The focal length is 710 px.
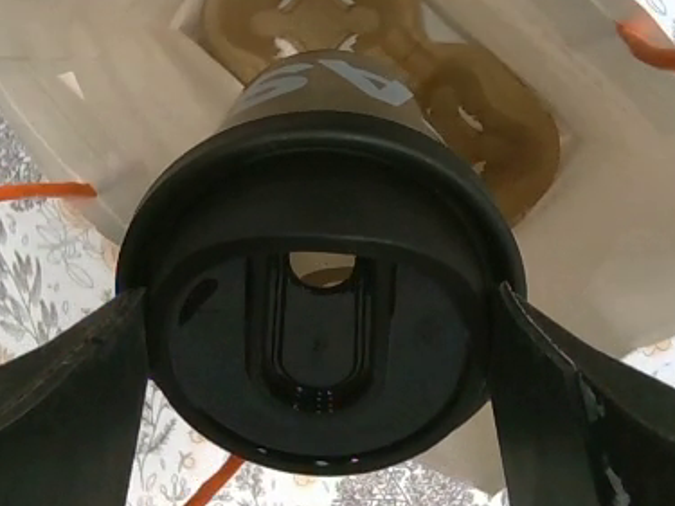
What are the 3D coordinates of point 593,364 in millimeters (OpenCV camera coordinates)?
(37, 16, 103)

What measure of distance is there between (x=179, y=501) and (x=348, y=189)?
0.362 metres

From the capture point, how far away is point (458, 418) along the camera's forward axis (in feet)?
0.505

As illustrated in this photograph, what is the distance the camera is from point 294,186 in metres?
0.132

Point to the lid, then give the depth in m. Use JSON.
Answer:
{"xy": [321, 316], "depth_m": 0.148}

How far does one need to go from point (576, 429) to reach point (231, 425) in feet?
0.273

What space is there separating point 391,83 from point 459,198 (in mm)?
60

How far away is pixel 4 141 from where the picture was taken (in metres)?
0.423

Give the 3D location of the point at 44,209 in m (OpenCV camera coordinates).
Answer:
(-0.179, -0.026, 0.426)

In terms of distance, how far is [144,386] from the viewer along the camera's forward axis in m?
0.134

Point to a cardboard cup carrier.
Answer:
(474, 119)

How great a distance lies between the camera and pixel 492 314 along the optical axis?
0.143 metres

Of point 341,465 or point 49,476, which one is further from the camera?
point 341,465

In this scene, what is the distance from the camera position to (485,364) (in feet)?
0.483

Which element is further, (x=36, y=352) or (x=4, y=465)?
(x=36, y=352)

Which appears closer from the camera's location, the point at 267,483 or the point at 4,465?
the point at 4,465

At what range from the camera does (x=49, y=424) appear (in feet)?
0.299

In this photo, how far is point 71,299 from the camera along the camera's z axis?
43.0 centimetres

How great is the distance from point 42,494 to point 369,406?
7.7 cm
